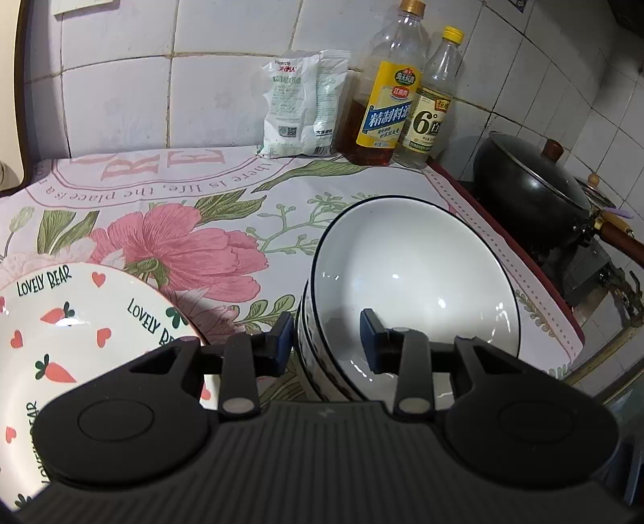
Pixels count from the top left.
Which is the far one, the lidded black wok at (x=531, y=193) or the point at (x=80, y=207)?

Probably the lidded black wok at (x=531, y=193).

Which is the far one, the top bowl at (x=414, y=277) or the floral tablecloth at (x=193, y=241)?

Probably the floral tablecloth.

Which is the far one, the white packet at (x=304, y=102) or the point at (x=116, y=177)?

Probably the white packet at (x=304, y=102).

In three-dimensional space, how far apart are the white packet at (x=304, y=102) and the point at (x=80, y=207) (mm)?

I'd say 290 mm.

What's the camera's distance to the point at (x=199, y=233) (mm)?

Roughly 257 mm from the viewpoint.

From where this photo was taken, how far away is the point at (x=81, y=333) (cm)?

I'd say 13.7 cm.

